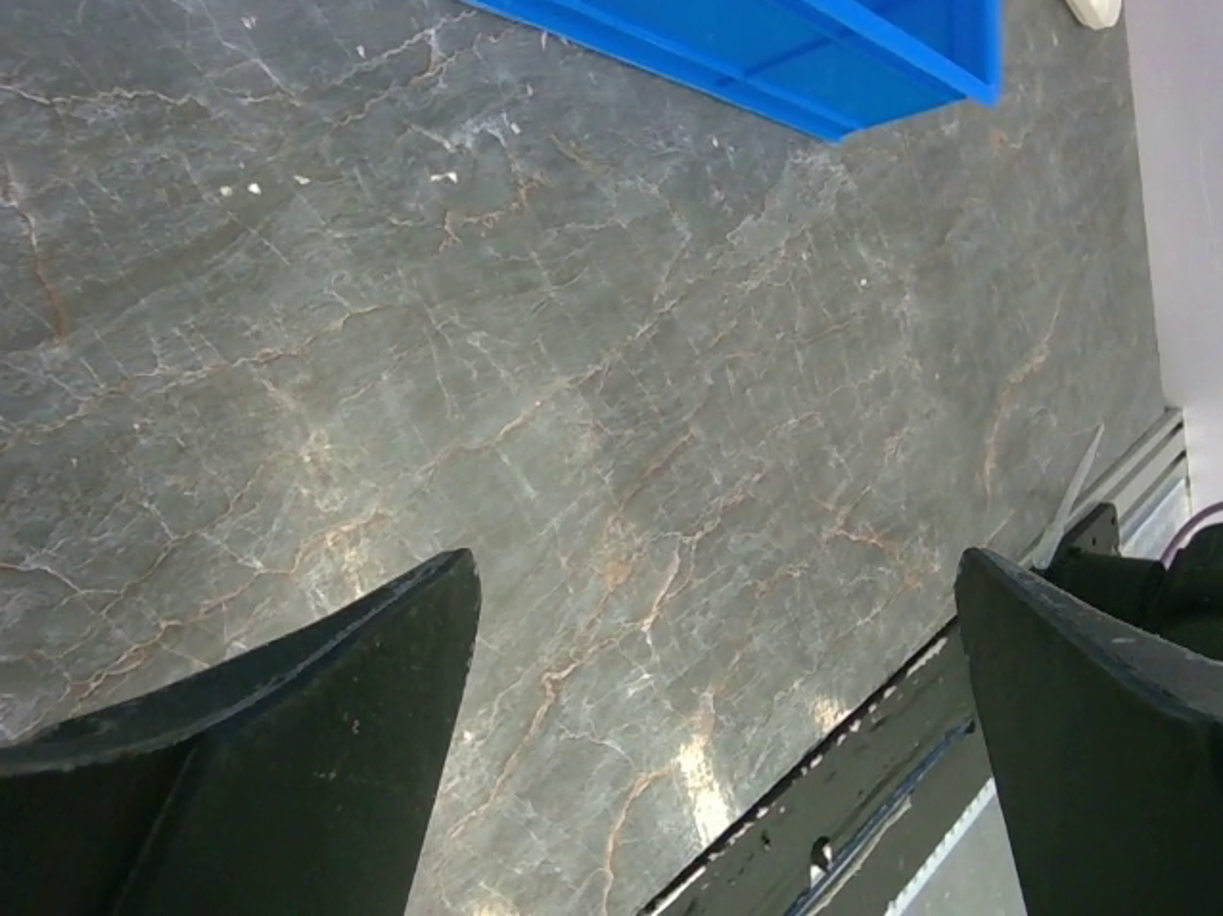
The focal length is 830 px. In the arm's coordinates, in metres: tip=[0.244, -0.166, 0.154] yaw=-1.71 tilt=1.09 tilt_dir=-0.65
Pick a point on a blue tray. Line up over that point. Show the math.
Blue tray: pixel (834, 64)
Where the gripper would land: (388, 521)
Error right in the image: about 0.151 m
Error up in the image: about 0.173 m
Image right, in the arm's axes = (cos(yaw), sin(yaw)) = (cos(-1.71), sin(-1.71)) = (-0.139, -0.990)
Image up, in the arm's axes = (-sin(yaw), cos(yaw)) = (0.990, -0.139)
Move = error right * image right + error up * image up = 0.151 * (-0.139, -0.990) + 0.173 * (0.990, -0.139) = (0.150, -0.174) m
New position = tip + move = (0.244, -0.166) + (0.150, -0.174) = (0.394, -0.340) m
Distance to move = sqrt(0.150^2 + (-0.174)^2) = 0.230 m
Lined up before the move (within 0.02 m)? 0.230 >= 0.02, so no
